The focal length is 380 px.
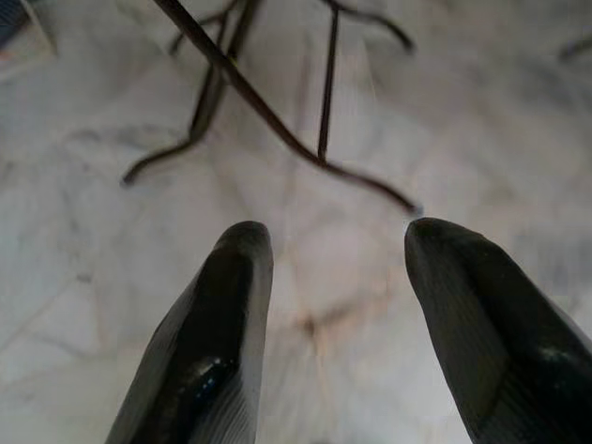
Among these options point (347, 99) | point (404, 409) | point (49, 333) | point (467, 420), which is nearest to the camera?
point (467, 420)

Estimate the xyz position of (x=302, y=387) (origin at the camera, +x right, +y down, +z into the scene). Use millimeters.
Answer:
(11, 286, 660)

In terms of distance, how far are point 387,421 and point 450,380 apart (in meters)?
0.635

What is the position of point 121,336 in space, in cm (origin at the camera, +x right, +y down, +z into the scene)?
(-34.5, 22.5, 74.7)

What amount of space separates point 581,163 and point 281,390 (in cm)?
78.9

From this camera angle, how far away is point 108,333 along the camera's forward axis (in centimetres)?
75.2

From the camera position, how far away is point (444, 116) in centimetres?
87.3

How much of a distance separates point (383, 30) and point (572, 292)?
766 millimetres

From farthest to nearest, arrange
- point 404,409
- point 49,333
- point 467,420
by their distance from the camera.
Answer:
point 49,333 > point 404,409 > point 467,420

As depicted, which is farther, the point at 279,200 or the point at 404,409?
the point at 279,200

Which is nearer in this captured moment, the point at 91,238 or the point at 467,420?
the point at 467,420

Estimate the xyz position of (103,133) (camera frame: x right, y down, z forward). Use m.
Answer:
(-0.476, -0.219, 0.927)

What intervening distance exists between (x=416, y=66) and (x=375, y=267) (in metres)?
0.539

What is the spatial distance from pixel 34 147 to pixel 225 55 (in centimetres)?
70.2

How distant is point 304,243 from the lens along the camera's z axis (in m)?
0.776

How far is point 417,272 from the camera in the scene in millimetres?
93

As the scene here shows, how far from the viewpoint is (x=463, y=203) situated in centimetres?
79.8

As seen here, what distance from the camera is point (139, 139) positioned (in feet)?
2.992

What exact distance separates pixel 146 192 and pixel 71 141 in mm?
263

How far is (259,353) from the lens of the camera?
0.243 ft

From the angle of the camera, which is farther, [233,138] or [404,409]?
[233,138]

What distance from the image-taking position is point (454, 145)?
0.845 meters

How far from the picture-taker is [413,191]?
0.808m
